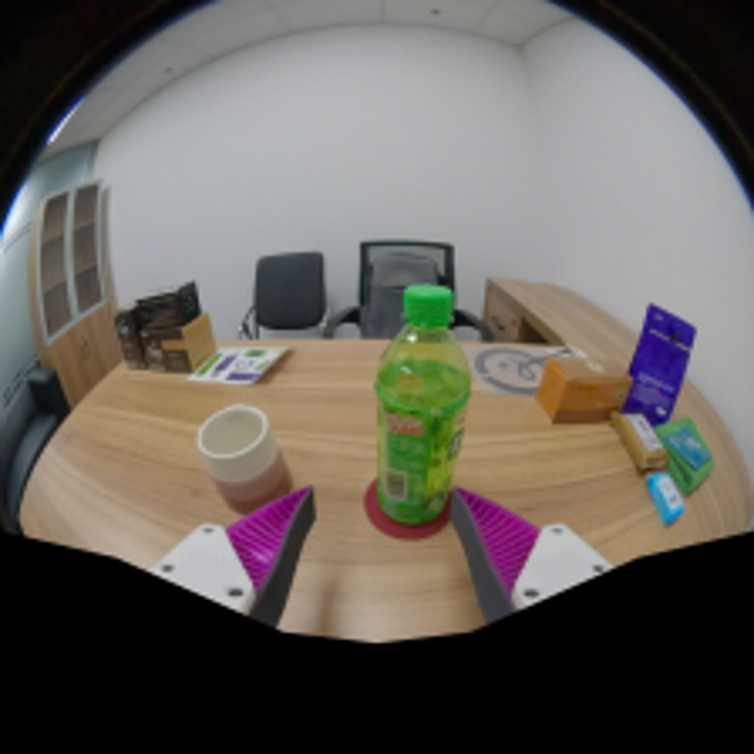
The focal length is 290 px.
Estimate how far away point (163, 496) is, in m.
0.245
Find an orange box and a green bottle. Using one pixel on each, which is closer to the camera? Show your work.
Orange box: at (580, 392), depth ≈ 33.5 cm
Green bottle: at (419, 419), depth ≈ 17.4 cm
Comparison: 17.4 < 33.5
Closer: green bottle
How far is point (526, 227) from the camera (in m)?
1.362
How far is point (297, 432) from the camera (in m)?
0.359
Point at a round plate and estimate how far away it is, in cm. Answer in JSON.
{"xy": [516, 365], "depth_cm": 50.9}
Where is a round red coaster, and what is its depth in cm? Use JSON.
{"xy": [402, 530], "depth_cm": 23.9}
